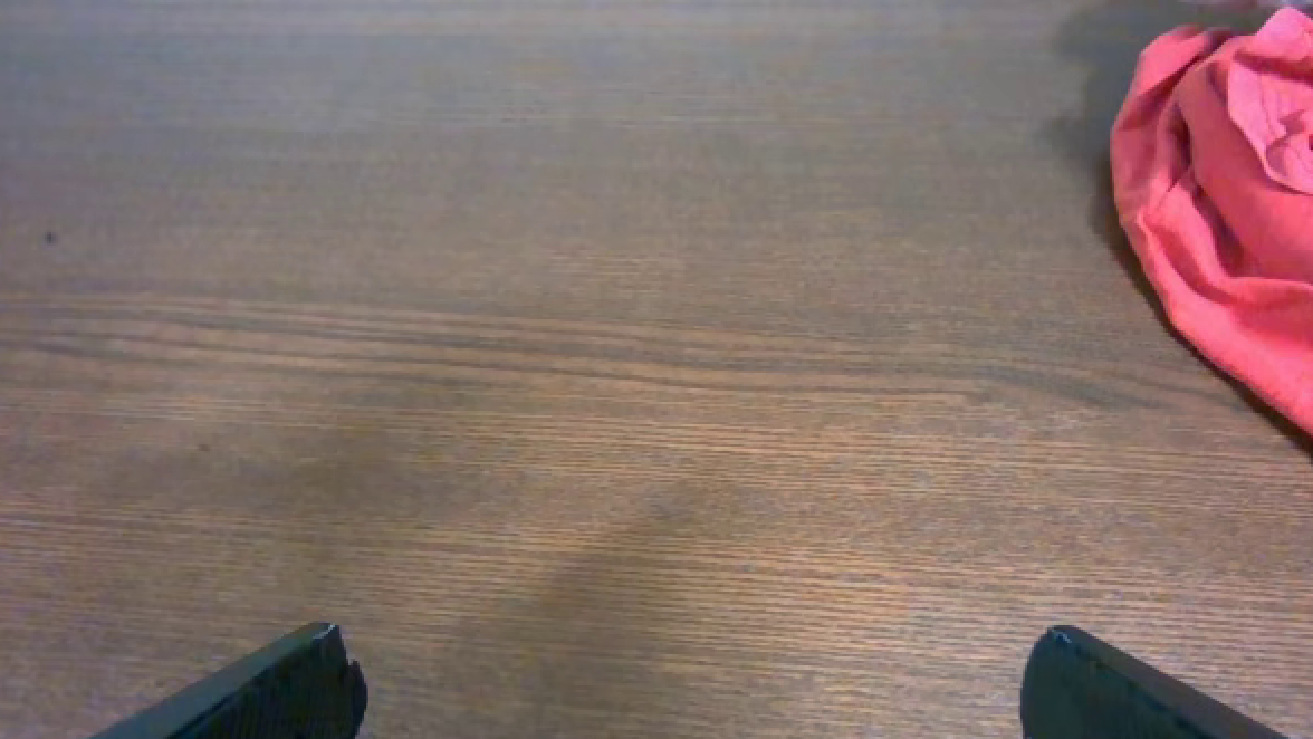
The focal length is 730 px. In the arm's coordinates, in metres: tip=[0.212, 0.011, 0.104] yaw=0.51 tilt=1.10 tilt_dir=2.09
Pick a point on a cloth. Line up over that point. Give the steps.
Cloth: pixel (1262, 121)
Spot straight below the gripper: below the picture
Error right in the picture ≈ 0.210 m
Error up in the picture ≈ 0.215 m
Picture right, in the arm's axes = (cos(yaw), sin(yaw)) = (cos(0.51), sin(0.51)) = (0.873, 0.488)
Picture up, in the arm's axes = (-sin(yaw), cos(yaw)) = (-0.488, 0.873)
Move = error right · picture right + error up · picture up = 0.210 · (0.873, 0.488) + 0.215 · (-0.488, 0.873) = (0.078, 0.290) m
Goal = tip + move = (0.212, 0.011) + (0.078, 0.290) = (0.290, 0.301) m
Length of the move = √(0.078² + 0.290²) = 0.300 m
Lined up before moving (within 0.02 m)? 0.300 ≥ 0.02, so no
